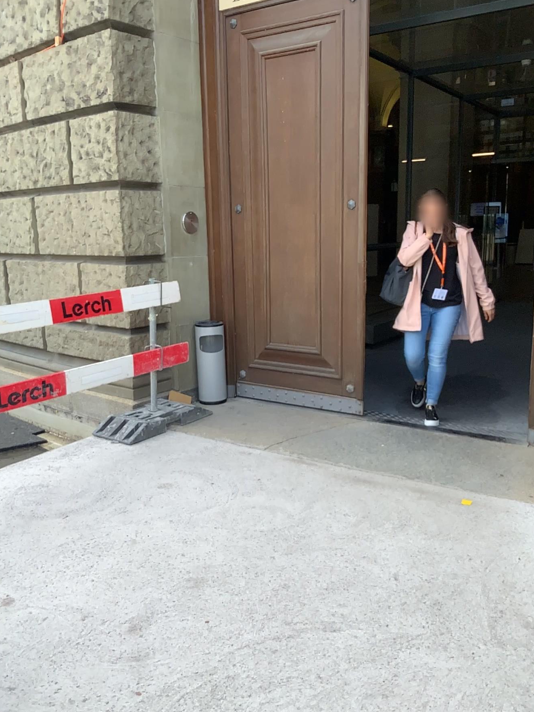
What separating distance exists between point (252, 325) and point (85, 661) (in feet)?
10.2

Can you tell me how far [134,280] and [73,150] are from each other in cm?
99

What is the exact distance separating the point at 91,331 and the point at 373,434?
2165 mm

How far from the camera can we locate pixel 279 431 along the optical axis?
4.29 metres

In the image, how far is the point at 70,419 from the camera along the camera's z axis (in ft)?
14.8

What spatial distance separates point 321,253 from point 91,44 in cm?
211

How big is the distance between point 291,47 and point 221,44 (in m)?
0.59

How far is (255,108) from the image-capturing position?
4.63 m

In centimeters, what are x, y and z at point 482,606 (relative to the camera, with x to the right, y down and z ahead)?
(80, 94, 239)

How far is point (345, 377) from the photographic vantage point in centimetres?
460

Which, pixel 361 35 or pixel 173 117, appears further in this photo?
pixel 173 117

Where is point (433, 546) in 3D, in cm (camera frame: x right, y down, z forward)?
(73, 83, 280)

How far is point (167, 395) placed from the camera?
4841 mm

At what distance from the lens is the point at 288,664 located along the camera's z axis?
84.3 inches

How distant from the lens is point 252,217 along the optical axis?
4800 millimetres

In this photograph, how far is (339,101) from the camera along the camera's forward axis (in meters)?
4.25

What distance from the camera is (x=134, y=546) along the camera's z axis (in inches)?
114

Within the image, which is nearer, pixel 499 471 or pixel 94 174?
pixel 499 471

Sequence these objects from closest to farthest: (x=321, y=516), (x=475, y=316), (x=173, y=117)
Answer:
(x=321, y=516) < (x=475, y=316) < (x=173, y=117)

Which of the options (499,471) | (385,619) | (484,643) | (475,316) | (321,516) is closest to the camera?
(484,643)

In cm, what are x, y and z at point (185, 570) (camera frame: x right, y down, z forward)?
(-34, 90, 270)

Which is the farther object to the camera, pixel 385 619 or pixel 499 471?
pixel 499 471

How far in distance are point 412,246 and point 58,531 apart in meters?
2.86
